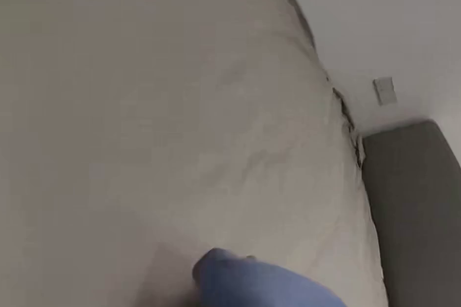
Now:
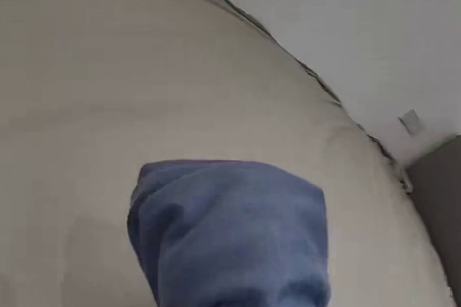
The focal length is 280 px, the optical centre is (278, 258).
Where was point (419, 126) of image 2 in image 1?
[392, 97]
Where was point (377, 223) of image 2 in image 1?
[314, 142]
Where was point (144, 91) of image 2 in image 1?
out of view
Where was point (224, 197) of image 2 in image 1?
moved
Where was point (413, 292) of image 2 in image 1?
[341, 245]
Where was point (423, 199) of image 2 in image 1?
[373, 173]
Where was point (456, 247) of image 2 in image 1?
[398, 230]
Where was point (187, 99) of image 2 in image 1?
out of view
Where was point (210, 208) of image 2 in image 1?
moved
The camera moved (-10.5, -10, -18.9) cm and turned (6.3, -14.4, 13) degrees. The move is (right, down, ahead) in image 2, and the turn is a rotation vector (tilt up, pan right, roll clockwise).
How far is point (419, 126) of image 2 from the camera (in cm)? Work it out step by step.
In image 1: (392, 97)
Lens distortion: too large to triangulate
Depth ~ 138.2 cm
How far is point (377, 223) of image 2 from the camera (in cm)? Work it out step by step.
In image 1: (314, 142)
Lens distortion: too large to triangulate
Depth ~ 68.9 cm
